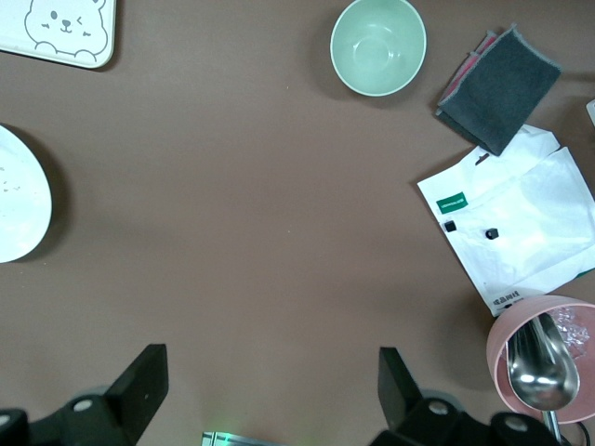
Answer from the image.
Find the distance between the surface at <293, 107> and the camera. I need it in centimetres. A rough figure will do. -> ~52 centimetres
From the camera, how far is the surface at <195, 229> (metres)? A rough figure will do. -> ~0.57 metres
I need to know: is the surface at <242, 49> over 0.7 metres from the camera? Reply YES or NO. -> NO
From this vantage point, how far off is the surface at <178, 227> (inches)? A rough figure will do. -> ~22 inches
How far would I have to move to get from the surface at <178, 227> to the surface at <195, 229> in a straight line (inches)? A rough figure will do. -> ~1 inch
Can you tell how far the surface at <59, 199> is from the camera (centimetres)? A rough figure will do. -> ~57 centimetres
